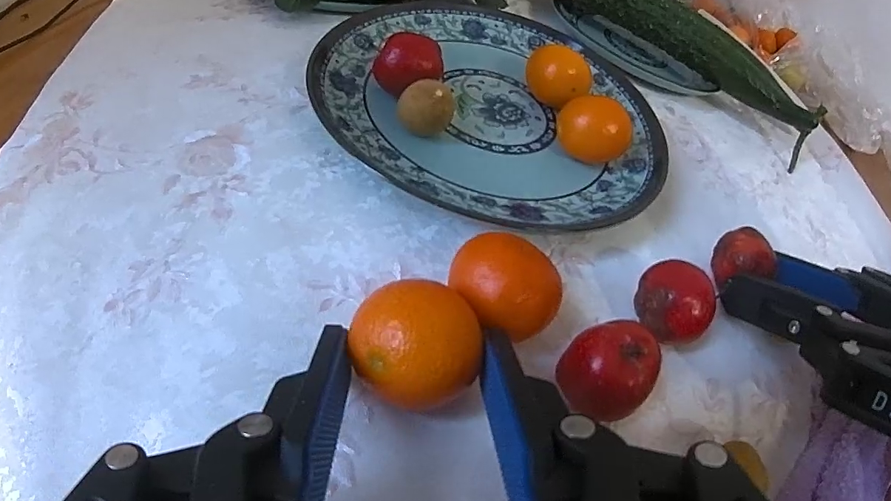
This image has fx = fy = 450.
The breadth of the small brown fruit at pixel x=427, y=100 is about 2.4 cm.
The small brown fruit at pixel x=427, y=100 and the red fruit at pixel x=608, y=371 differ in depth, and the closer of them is the red fruit.
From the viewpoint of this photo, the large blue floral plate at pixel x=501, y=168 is 18.7 cm away.
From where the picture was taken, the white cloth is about 14.9 cm away.
